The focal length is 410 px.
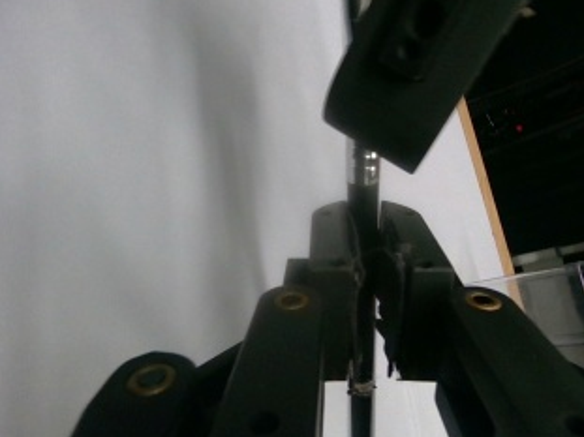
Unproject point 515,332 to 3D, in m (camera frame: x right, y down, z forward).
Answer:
(0.034, 0.017, 0.059)

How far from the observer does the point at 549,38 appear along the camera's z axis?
1.26m

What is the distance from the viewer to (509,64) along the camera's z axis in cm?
136.4

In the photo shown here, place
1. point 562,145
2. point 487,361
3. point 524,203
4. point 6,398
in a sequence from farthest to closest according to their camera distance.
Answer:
point 524,203
point 562,145
point 6,398
point 487,361

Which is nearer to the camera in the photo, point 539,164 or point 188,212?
point 188,212

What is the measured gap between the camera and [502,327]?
6.0 cm

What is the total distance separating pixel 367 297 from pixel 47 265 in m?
0.11

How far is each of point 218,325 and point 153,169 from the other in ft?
0.23

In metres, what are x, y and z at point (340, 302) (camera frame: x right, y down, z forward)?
(0.009, 0.016, 0.076)

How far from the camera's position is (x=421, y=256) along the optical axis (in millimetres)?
76

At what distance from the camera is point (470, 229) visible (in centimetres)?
37.4

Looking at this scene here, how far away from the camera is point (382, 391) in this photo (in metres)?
0.23

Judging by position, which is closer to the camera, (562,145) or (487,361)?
(487,361)

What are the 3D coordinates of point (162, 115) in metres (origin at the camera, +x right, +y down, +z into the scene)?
(-0.055, -0.044, 0.180)

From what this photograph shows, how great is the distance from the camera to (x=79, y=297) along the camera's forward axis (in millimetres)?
140

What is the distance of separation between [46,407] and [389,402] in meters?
0.17

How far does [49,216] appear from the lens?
5.55 inches

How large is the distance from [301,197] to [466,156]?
0.27m

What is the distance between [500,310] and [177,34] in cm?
19.0

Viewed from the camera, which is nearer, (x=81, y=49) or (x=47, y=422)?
(x=47, y=422)

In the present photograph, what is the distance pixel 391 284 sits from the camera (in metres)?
0.08

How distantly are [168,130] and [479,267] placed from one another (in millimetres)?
306

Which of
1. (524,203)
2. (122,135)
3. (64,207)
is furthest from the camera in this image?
(524,203)
